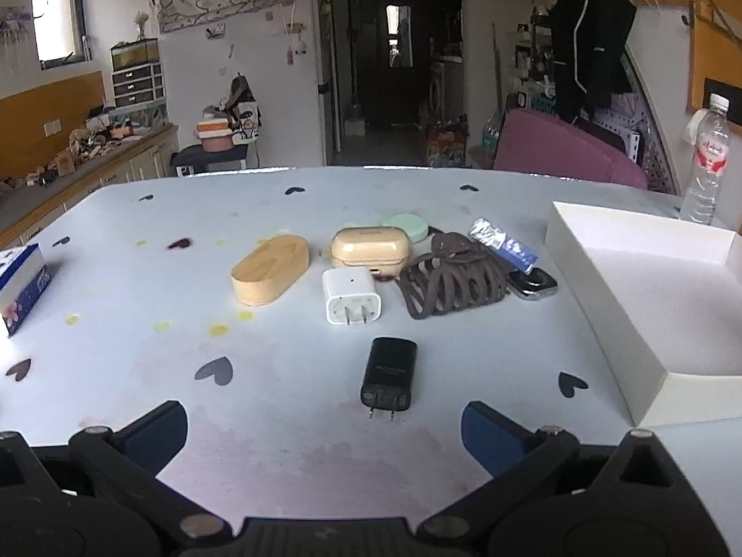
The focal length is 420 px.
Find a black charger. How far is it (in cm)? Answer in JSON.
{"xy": [389, 371], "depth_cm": 25.0}
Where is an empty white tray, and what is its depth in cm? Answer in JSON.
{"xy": [659, 303], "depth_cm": 31.2}
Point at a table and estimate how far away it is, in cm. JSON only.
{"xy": [113, 364], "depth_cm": 29.5}
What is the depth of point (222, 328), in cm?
32.6
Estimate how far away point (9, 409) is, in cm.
25.1
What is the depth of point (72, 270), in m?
0.430
